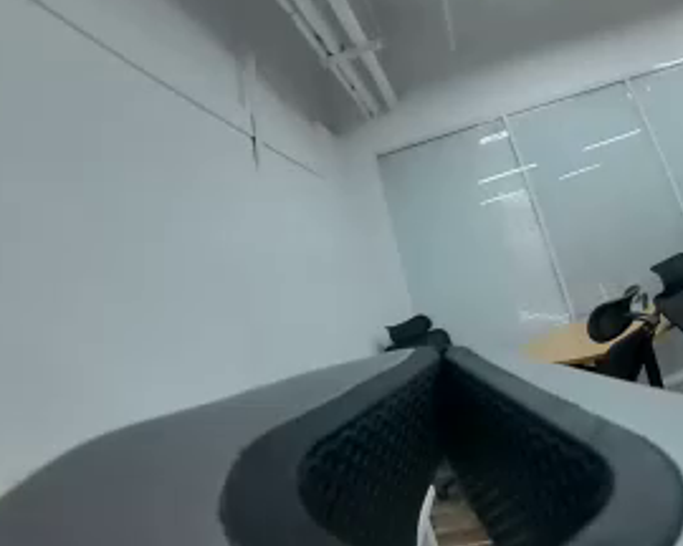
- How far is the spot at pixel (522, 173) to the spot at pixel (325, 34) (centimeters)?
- 170.7 cm.
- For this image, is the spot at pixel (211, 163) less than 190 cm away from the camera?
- Yes.
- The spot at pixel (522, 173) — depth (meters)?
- 2.503 m.
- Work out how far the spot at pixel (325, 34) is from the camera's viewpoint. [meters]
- 1.799 m.
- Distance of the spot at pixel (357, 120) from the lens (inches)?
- 118.3 in.
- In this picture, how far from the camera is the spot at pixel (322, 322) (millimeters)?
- 1947 mm.
